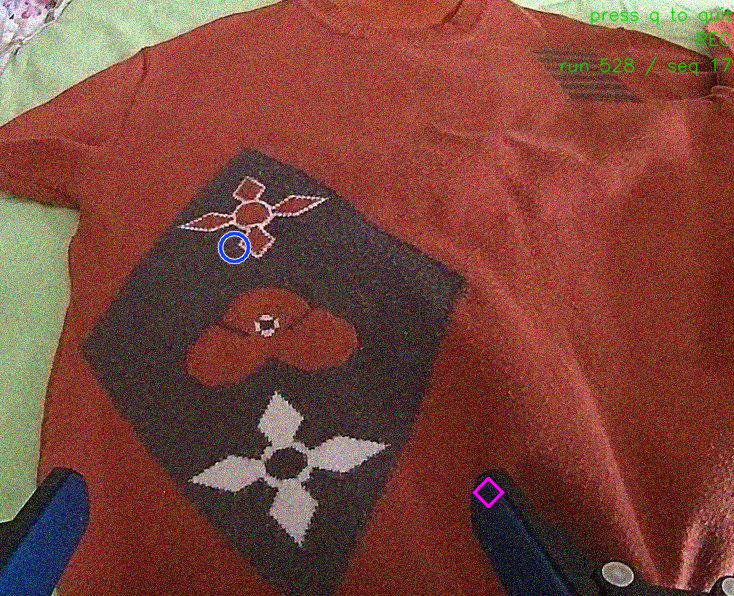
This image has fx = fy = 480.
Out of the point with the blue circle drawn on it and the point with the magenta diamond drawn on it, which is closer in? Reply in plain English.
Pretty sure it's the point with the magenta diamond drawn on it.
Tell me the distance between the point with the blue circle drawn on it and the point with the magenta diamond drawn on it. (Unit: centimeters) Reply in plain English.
roughly 18.1 cm
